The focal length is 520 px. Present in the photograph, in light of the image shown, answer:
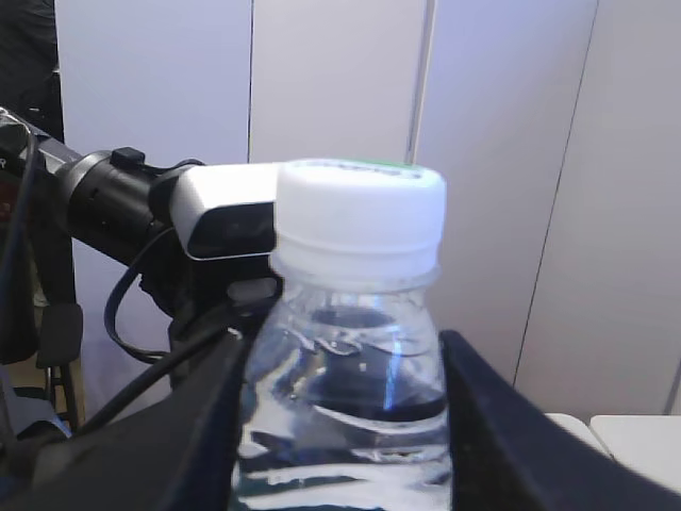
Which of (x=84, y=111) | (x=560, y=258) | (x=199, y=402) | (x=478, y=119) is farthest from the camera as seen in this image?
(x=560, y=258)

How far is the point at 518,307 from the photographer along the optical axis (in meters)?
1.470

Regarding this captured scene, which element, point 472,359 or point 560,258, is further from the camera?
point 560,258

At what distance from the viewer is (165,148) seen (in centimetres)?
121.5

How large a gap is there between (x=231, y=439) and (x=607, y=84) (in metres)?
1.394

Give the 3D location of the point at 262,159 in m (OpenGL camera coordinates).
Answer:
(-0.193, 0.183, -1.256)

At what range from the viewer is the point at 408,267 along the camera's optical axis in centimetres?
9.3

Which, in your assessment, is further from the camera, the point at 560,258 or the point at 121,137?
the point at 560,258

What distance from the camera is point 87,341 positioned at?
1.257 meters

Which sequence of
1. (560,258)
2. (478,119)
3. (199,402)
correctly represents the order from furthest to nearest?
(560,258), (478,119), (199,402)

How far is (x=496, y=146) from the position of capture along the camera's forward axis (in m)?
1.296

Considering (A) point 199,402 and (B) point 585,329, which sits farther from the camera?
(B) point 585,329

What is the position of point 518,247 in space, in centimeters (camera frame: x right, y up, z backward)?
(47.3, -3.3, -140.3)

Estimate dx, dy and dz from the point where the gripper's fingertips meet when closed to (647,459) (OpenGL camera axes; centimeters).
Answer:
(44.2, -29.9, -63.8)

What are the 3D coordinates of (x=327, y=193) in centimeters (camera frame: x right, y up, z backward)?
(-0.3, 0.7, -9.1)

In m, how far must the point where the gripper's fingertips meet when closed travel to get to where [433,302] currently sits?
1.323

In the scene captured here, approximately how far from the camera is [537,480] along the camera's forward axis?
0.212 ft

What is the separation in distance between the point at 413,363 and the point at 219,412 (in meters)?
0.036

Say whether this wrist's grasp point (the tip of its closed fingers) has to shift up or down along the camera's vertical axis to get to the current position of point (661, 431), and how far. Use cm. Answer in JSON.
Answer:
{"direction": "down", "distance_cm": 28.3}

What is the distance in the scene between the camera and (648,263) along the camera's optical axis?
135.5 cm

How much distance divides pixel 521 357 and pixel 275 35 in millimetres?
1114

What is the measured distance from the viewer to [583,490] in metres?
0.062

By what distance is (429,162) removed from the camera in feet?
4.185

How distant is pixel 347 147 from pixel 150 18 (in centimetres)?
50.7

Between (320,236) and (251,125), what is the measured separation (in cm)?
118.8

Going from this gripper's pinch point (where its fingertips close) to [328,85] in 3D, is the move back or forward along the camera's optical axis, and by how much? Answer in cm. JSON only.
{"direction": "forward", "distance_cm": 109.4}

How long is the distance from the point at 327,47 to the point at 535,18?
48.8cm
